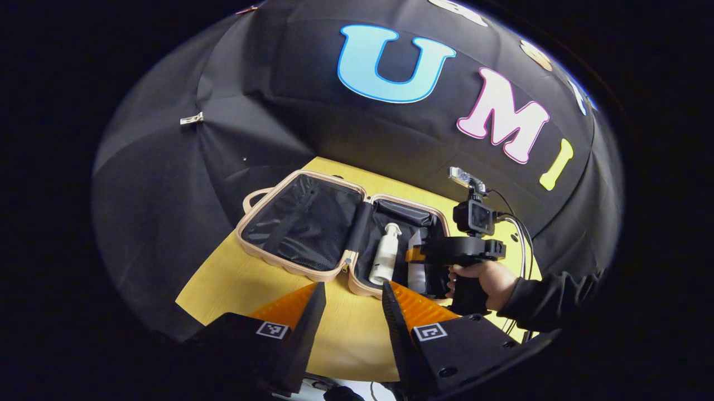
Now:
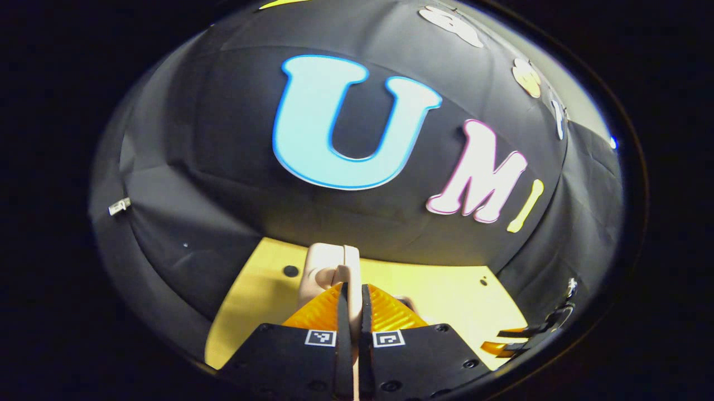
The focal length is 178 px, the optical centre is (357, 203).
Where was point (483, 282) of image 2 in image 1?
[514, 237]
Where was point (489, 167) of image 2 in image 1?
[510, 108]
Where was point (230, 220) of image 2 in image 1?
[290, 138]
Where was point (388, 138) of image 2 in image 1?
[419, 72]
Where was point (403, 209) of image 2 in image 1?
[436, 125]
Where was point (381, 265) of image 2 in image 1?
[418, 191]
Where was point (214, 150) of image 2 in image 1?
[287, 79]
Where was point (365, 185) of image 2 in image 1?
[403, 100]
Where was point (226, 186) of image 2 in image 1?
[293, 106]
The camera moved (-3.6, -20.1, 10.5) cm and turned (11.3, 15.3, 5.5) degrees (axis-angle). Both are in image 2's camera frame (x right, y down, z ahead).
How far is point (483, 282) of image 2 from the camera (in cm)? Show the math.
Match in image 1: (514, 237)
Lens distortion: too large to triangulate
Depth by eye ≈ 63.9 cm
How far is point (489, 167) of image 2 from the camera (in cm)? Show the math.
Match in image 1: (510, 108)
Lens distortion: too large to triangulate
Depth by eye ≈ 41.6 cm
